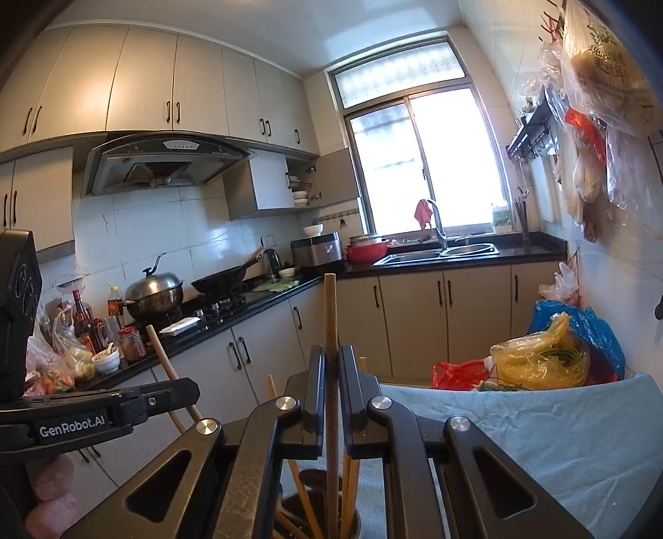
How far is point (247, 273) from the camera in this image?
5.510ft

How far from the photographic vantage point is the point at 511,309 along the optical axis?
40.81 inches

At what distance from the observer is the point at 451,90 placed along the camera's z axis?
1.321 m

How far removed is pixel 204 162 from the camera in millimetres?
1086

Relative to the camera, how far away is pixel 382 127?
1734 millimetres

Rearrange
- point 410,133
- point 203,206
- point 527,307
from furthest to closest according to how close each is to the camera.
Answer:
point 410,133 → point 203,206 → point 527,307

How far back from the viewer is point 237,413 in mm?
961

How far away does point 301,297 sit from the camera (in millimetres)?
1384

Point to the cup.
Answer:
[315,512]

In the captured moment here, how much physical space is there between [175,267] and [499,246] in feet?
6.178

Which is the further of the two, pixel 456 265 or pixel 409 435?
pixel 456 265

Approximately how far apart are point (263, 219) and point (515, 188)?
1.849 m

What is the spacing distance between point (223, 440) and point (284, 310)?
1.214 meters

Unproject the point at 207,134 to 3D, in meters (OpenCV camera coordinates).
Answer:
(-0.606, -0.774, 1.029)

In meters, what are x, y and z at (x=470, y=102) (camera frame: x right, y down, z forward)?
(1.065, -1.361, 1.278)

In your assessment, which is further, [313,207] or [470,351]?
[313,207]

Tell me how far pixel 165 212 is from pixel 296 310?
950mm

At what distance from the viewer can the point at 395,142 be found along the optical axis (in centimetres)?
172.2
